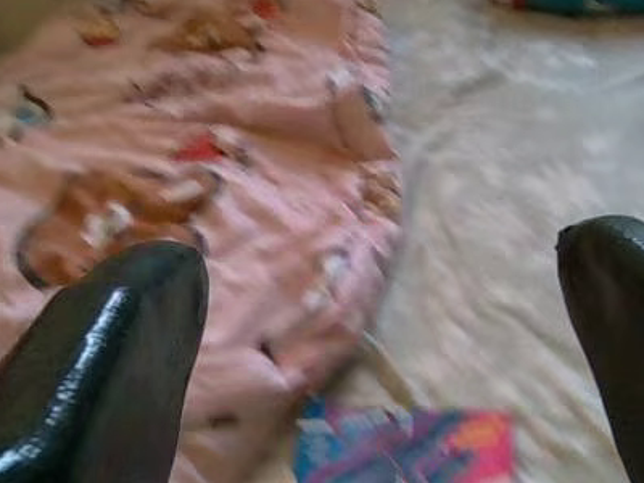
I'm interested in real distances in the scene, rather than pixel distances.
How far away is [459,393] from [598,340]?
39.7cm

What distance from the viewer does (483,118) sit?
79.4cm

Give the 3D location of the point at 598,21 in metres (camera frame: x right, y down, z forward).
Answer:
(0.422, -0.336, 0.967)

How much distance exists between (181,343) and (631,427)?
0.205 ft

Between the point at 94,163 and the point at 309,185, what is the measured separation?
0.844 feet

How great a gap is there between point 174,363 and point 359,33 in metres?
0.919

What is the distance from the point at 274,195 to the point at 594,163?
0.351m

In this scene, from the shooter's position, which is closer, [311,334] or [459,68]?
[311,334]

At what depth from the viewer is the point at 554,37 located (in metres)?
0.947

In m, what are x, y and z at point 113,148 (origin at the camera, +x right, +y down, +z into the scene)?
(-0.244, -0.108, 0.786)

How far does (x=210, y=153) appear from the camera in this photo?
751 mm

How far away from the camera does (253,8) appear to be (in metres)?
1.088

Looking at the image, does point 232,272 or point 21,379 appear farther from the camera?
point 232,272

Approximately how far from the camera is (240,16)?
1062mm

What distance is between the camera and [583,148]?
28.19 inches

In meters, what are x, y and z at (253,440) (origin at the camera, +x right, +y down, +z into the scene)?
(-0.046, 0.135, 0.436)

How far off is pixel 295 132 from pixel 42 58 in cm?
49.7

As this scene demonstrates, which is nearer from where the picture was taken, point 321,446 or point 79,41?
point 321,446

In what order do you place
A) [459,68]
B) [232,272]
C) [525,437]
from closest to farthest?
[525,437]
[232,272]
[459,68]

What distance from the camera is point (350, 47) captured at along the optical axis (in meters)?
0.932

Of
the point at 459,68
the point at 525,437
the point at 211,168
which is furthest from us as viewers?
the point at 459,68

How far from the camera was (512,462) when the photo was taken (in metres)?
0.412

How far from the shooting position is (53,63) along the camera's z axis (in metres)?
0.997
